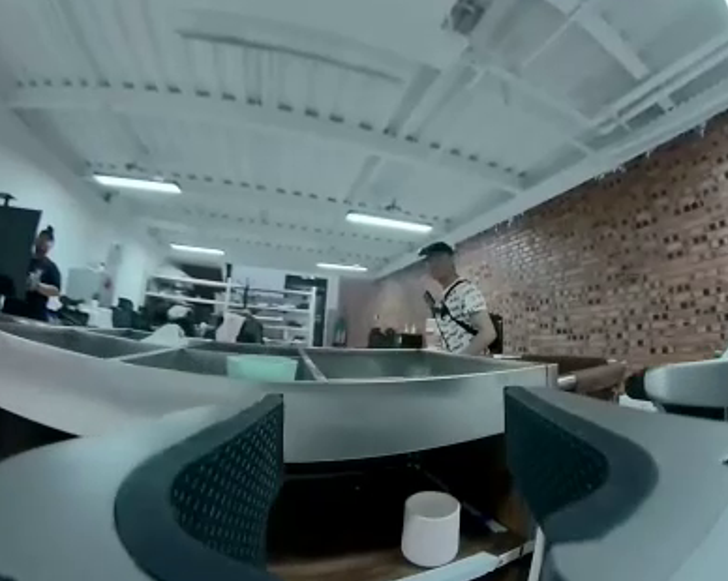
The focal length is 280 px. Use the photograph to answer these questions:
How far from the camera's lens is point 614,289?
1.899 meters

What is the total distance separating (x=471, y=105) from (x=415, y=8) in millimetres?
1256

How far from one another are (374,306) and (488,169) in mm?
3384

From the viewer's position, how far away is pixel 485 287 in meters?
3.578

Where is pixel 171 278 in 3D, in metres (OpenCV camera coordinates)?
(-3.352, -0.138, 4.537)

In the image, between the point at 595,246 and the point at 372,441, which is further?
the point at 595,246

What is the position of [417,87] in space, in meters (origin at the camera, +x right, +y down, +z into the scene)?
(0.393, -1.607, 1.862)

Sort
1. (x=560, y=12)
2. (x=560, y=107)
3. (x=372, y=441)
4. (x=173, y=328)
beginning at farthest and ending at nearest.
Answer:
1. (x=560, y=107)
2. (x=560, y=12)
3. (x=173, y=328)
4. (x=372, y=441)

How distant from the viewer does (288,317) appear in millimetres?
5098

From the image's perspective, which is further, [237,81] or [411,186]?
[411,186]

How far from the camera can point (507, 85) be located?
145.9 centimetres

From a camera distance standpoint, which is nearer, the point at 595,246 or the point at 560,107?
the point at 560,107

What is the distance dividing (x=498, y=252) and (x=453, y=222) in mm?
1281

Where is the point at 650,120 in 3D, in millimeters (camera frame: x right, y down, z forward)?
(2292, -1318, 1344)

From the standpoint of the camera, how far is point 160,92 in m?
1.923

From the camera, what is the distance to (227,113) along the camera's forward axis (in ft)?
6.934

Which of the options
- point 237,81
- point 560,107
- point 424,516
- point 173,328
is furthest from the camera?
point 237,81

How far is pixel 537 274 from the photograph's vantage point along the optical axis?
2.748 m

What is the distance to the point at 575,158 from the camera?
2.250m

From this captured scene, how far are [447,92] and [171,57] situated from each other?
2240mm

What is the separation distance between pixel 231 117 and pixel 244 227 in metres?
2.594

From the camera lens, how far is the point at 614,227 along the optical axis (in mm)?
1881

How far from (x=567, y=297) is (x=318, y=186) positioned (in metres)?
3.364
